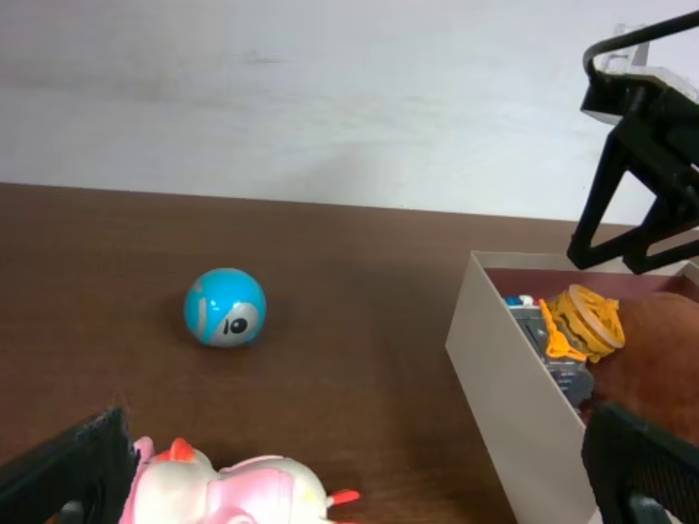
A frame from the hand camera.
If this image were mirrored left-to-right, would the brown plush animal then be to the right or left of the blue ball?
left
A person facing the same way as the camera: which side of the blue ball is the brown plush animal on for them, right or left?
right
